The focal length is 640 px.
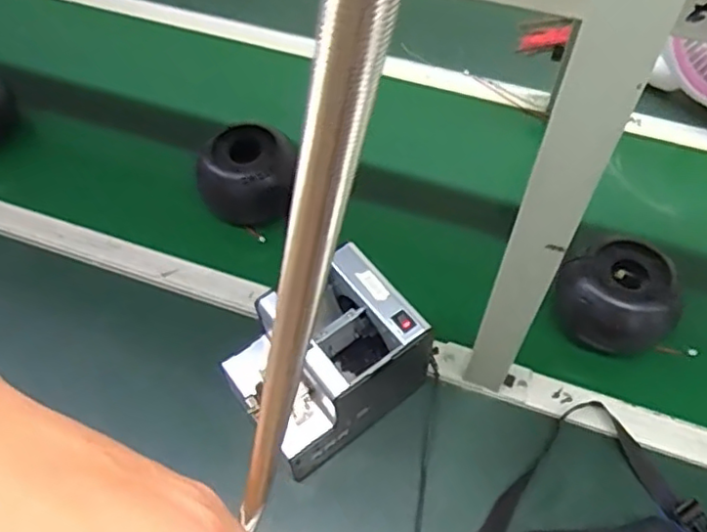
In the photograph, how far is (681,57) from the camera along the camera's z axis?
0.933 meters

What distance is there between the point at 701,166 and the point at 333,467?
791 mm

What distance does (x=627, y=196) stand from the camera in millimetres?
1113

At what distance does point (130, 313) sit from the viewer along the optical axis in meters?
0.819

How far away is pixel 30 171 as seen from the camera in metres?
1.053

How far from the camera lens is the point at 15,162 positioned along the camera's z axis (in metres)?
1.045

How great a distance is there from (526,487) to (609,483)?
0.294 ft

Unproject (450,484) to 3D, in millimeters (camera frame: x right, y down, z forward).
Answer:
(102, 228, 667)

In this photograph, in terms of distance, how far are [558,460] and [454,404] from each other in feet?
0.399

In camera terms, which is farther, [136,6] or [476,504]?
[136,6]

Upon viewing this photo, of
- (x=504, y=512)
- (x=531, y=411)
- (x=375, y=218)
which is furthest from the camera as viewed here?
(x=375, y=218)

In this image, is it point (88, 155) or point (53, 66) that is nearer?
point (88, 155)

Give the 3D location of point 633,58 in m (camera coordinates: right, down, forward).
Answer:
(0.141, -0.105, 0.321)

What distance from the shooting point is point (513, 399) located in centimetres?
71.5

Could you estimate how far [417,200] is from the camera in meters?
0.853

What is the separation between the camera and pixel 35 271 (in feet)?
2.662

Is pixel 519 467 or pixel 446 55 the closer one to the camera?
pixel 519 467

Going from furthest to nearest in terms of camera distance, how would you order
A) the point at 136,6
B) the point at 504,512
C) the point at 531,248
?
1. the point at 136,6
2. the point at 504,512
3. the point at 531,248

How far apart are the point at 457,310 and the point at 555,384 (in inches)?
8.46

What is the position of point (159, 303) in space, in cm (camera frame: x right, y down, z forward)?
(-24.9, 4.8, 82.0)

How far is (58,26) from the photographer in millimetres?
1277

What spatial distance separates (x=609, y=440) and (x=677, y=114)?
0.577 meters

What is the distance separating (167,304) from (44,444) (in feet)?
2.218
